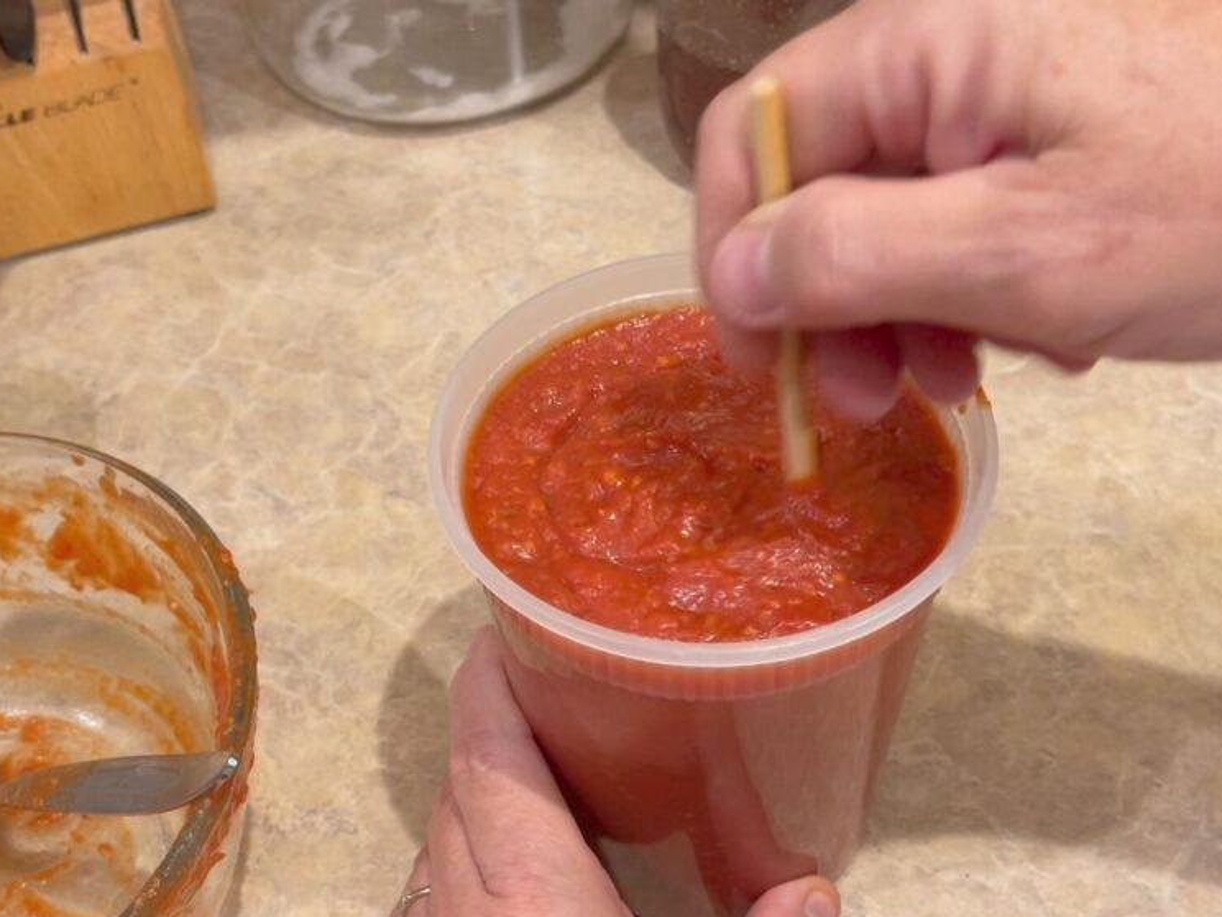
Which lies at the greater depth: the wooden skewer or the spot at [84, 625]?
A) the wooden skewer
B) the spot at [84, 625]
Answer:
B
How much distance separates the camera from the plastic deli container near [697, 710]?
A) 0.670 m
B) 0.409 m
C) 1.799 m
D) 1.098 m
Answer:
B
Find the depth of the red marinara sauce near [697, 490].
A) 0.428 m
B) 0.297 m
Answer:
A
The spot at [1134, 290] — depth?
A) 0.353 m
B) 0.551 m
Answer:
A
